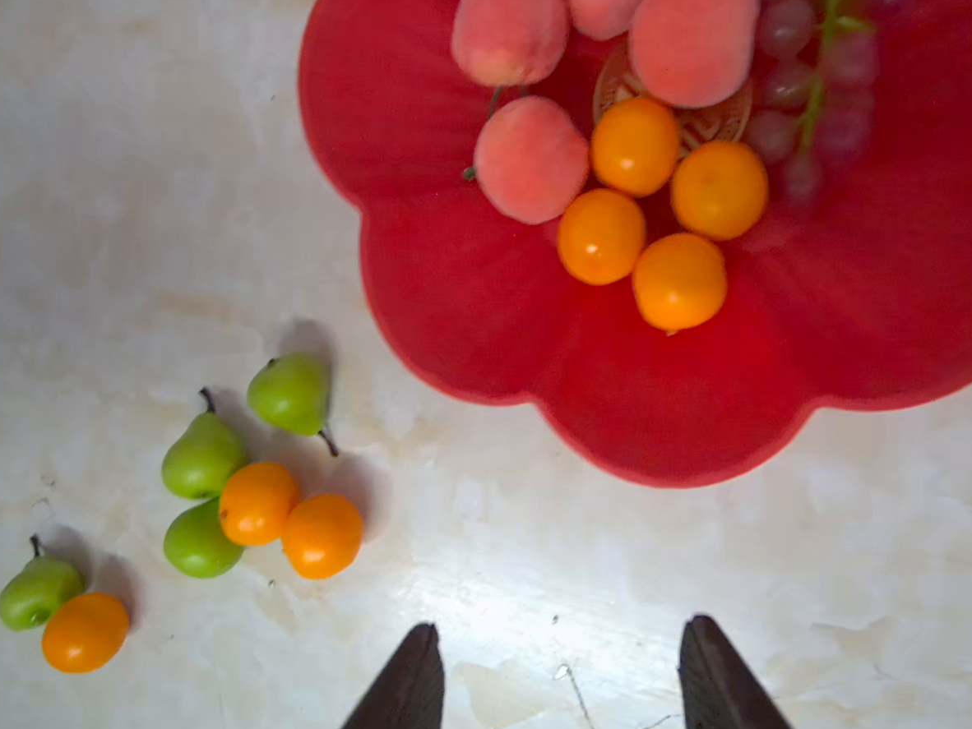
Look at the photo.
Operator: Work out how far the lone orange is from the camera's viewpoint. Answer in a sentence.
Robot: The distance from the camera to the lone orange comes out to 260 mm.
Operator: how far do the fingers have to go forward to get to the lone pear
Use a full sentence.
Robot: Looking down the gripper's axis, the fingertips are behind the lone pear by 129 mm.
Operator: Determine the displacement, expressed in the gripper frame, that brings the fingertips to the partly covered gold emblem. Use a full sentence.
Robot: Seen from the gripper's frame, the fingertips reach the partly covered gold emblem by moving 54 mm to the right, 61 mm up and 158 mm forward.
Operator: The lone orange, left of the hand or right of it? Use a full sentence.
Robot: To grasp the lone orange, the jaws have to slide left.
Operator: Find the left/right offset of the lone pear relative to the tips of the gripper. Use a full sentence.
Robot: Measured sideways from the fingers, the position of the lone pear is 253 mm to the left.
